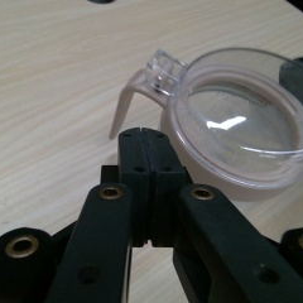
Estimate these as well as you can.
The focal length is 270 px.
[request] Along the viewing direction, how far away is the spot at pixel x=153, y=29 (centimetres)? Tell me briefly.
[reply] It's 32.7 cm away.
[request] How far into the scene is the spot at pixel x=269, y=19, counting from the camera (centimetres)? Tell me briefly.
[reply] I'd say 39.2 cm.
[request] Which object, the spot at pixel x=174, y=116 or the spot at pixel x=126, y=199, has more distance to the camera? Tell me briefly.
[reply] The spot at pixel x=174, y=116 is the more distant one.
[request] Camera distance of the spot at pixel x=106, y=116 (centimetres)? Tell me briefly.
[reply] Around 24.5 cm.
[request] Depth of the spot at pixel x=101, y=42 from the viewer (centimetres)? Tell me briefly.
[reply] Close to 29.7 cm.
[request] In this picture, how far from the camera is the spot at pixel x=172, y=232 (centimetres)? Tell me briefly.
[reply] About 8.5 cm from the camera.
